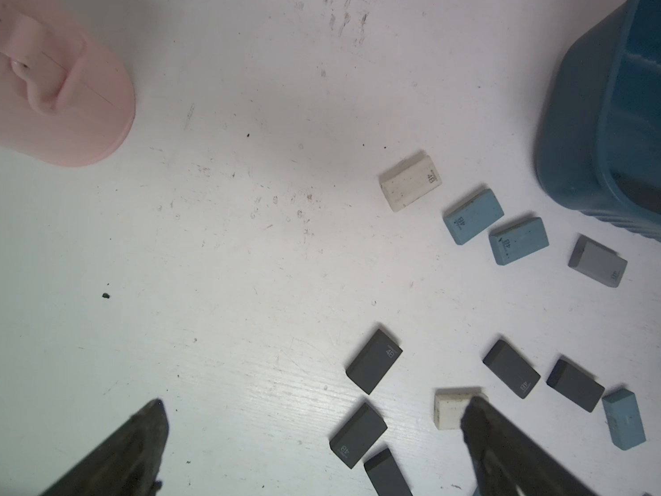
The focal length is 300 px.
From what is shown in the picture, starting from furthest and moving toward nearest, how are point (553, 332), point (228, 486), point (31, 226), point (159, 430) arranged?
point (553, 332) > point (228, 486) > point (31, 226) > point (159, 430)

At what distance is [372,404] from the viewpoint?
0.257m

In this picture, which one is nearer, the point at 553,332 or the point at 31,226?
the point at 31,226

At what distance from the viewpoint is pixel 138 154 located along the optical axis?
0.220 metres

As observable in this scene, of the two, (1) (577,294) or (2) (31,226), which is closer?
(2) (31,226)

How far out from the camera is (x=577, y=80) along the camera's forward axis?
23.4cm

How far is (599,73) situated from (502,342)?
19.9 cm

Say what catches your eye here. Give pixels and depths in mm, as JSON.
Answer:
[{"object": "pink pen cup", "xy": [33, 97], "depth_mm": 135}]

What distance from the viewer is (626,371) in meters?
0.291

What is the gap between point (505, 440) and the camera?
3.10 inches

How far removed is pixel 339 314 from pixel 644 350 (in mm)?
291

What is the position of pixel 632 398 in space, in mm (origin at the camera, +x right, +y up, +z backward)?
(271, -127, -283)

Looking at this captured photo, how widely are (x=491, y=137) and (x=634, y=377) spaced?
25.0 cm

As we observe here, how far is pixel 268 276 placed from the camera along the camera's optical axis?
23.8cm

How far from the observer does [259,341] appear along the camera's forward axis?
0.239m

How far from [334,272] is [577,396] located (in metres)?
0.240

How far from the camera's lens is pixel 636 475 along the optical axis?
0.978 feet

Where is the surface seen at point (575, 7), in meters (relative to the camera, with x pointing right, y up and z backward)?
(0.213, 0.196, -0.268)
